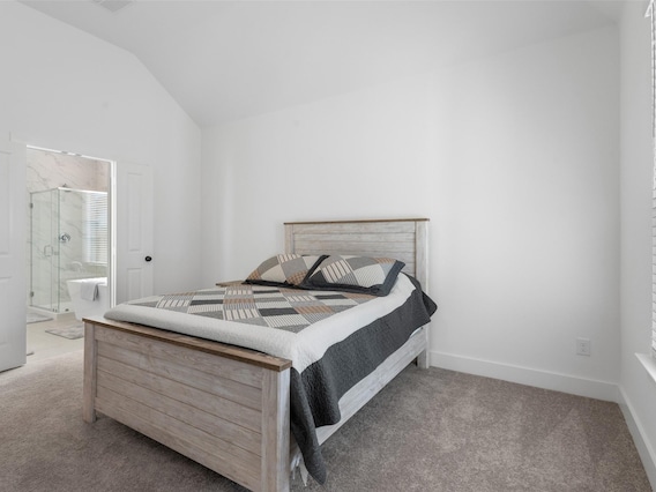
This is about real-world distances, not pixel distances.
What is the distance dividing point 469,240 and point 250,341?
6.80 feet

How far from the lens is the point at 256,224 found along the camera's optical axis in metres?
4.11

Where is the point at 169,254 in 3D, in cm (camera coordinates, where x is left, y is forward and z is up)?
(187, 425, -10)

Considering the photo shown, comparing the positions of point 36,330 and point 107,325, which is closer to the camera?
point 107,325

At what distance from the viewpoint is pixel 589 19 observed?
244 centimetres

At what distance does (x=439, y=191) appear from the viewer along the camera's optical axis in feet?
10.0

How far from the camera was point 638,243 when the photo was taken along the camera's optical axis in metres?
1.99

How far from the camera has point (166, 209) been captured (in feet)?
13.9

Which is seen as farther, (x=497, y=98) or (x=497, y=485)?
(x=497, y=98)

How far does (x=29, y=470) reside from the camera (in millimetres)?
1591

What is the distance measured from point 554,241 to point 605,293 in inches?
17.3

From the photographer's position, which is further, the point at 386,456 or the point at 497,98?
the point at 497,98

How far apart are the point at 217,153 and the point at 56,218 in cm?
266

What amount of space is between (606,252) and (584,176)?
0.52m

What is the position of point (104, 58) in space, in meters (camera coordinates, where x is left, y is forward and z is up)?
(2.22, 3.56, 1.87)

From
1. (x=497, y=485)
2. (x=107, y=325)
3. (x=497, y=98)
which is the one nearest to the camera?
(x=497, y=485)

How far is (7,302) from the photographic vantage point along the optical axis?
282 cm

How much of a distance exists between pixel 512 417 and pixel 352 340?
3.84 feet

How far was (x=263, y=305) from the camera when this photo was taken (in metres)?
2.09

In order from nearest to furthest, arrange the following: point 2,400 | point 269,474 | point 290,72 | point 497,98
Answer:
point 269,474, point 2,400, point 497,98, point 290,72

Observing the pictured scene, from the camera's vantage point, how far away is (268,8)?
2.97 meters

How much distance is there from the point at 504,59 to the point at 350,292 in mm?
2082

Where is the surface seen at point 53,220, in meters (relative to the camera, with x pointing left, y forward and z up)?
(3.86, 5.02, 0.37)
